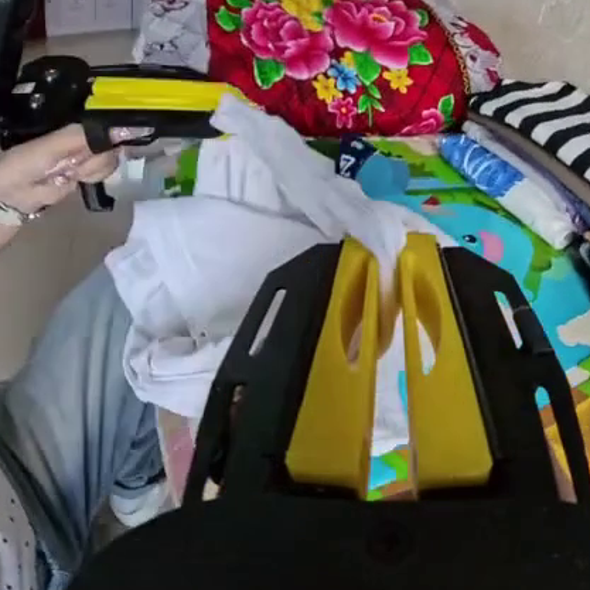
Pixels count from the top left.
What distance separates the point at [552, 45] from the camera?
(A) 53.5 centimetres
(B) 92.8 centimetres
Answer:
B
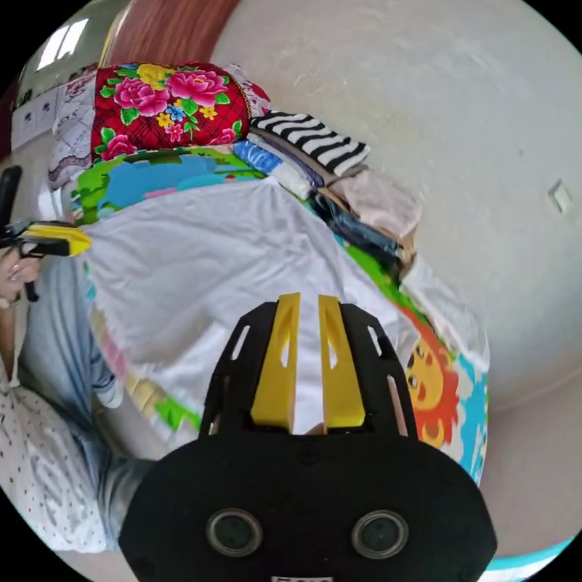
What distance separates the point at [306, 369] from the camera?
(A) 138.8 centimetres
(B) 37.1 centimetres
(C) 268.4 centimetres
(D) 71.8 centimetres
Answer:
B
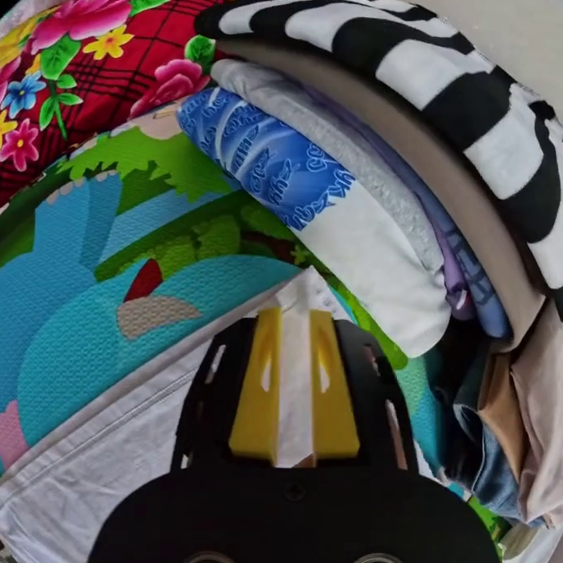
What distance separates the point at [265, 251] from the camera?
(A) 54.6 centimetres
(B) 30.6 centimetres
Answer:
B
